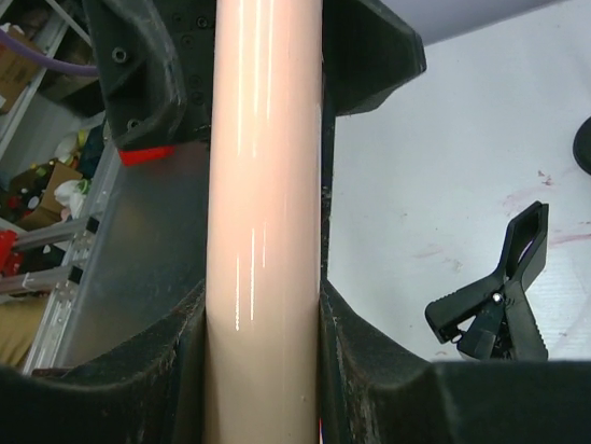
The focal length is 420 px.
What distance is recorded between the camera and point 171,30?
194 mm

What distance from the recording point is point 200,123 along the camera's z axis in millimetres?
198

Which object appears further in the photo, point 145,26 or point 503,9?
point 503,9

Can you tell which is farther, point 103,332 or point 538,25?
point 103,332

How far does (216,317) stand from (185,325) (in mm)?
10

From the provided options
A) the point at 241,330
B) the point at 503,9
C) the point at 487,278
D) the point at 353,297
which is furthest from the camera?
the point at 503,9

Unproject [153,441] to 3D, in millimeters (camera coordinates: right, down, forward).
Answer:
(-23, 36, 68)

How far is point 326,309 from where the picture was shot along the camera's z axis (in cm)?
10.9

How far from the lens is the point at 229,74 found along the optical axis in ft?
0.39

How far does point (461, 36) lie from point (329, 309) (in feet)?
2.38

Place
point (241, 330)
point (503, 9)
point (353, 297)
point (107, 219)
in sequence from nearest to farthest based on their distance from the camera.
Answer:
point (241, 330)
point (353, 297)
point (503, 9)
point (107, 219)

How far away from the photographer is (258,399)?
0.10 m

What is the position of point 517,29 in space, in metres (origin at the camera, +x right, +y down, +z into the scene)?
(0.338, -0.293, 0.652)

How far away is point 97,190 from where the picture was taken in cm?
96.8

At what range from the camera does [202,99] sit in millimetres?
197

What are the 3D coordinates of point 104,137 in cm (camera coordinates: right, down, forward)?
(-100.4, -44.5, 220.1)

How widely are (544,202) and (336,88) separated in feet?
1.36

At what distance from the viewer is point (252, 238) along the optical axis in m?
0.11

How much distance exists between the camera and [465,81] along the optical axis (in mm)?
647

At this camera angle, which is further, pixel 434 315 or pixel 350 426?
pixel 434 315

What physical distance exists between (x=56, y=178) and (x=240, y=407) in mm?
2253

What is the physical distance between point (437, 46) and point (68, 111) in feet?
8.82

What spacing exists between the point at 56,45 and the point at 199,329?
2.81 meters
